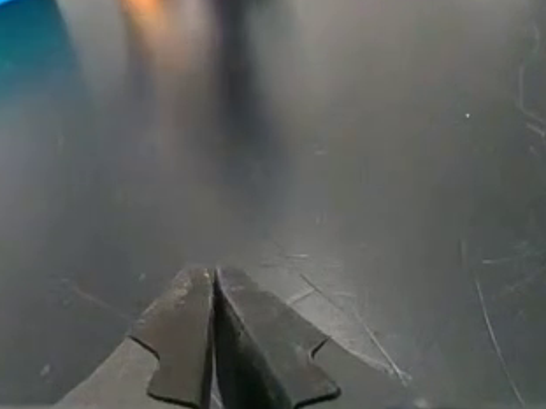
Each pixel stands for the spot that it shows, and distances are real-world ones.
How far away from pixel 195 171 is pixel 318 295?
0.08m

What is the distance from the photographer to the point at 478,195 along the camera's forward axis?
23.5 centimetres

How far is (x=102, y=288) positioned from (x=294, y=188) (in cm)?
8.9

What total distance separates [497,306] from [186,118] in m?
0.16

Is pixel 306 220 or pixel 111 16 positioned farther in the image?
pixel 111 16

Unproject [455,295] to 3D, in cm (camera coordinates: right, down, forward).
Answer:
(5.9, 3.1, 20.6)

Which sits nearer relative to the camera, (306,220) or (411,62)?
(306,220)

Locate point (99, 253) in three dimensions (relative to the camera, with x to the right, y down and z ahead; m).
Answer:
(-0.072, 0.020, 0.226)

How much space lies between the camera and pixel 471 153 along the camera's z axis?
250 mm

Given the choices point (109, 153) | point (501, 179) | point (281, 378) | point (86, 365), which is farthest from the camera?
point (109, 153)

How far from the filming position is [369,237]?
0.736 ft

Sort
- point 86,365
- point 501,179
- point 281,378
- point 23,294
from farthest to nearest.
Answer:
1. point 501,179
2. point 23,294
3. point 86,365
4. point 281,378

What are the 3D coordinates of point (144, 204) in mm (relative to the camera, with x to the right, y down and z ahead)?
(-56, 0, 243)

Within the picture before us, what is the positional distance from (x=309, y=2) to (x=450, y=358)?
0.748ft

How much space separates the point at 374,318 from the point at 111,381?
0.15 meters

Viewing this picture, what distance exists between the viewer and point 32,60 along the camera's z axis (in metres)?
0.33

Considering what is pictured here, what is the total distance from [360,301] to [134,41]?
0.22 m

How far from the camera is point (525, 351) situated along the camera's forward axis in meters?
0.19

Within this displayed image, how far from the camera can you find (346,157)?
255mm

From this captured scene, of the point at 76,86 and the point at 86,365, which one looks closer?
the point at 86,365

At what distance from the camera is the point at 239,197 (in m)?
0.24

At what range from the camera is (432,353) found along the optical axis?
19.2cm

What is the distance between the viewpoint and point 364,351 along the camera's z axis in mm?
194
